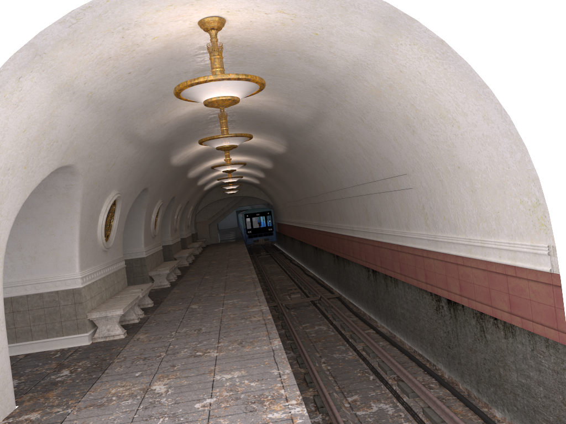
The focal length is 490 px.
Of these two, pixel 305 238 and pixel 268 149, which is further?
pixel 305 238

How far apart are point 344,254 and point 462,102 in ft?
29.2

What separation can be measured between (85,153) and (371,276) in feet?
22.8

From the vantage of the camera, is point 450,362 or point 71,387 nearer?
point 71,387

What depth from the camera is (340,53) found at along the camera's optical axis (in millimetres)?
5854

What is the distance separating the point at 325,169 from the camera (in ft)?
41.0

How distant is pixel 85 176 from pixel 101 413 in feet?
12.9

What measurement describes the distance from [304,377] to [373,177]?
3806mm

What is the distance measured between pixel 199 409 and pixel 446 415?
3103 mm

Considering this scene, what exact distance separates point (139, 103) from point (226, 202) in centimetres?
2661

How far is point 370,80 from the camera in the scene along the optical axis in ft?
20.2

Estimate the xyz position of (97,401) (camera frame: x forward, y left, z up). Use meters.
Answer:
(5.46, 2.07, -2.11)

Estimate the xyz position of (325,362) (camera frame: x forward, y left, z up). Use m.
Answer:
(9.36, -0.82, -2.88)

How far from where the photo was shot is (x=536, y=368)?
17.2 feet

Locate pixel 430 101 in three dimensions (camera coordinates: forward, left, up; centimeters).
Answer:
(551, -165, 124)

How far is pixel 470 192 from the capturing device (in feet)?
19.1

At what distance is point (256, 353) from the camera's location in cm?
656

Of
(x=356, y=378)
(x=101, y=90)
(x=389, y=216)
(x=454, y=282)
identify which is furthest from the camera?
(x=389, y=216)

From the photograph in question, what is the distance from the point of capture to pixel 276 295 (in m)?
16.2

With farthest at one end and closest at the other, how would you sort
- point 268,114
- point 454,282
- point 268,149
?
1. point 268,149
2. point 268,114
3. point 454,282

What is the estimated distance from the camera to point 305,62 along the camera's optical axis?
258 inches

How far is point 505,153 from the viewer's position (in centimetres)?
483
